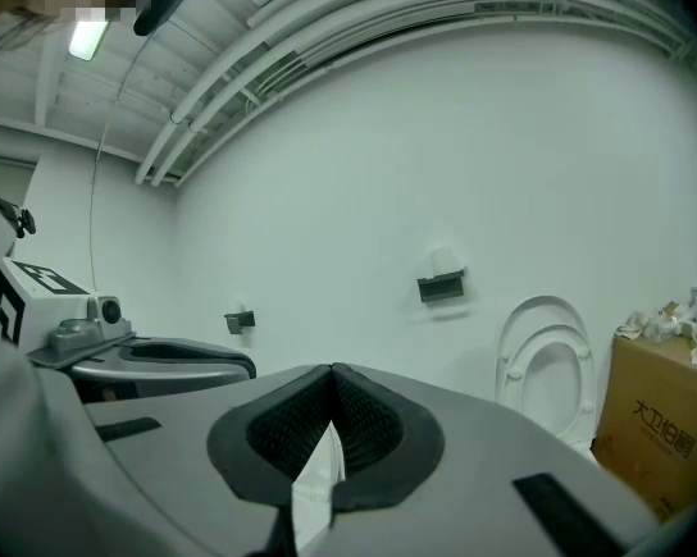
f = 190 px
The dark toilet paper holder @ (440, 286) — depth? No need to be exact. 0.77 metres
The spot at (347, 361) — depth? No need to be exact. 0.93 metres
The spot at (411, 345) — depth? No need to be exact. 0.82 metres
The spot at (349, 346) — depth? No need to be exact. 0.93 metres
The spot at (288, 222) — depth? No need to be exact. 1.05 metres
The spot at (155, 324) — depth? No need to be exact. 1.31 metres
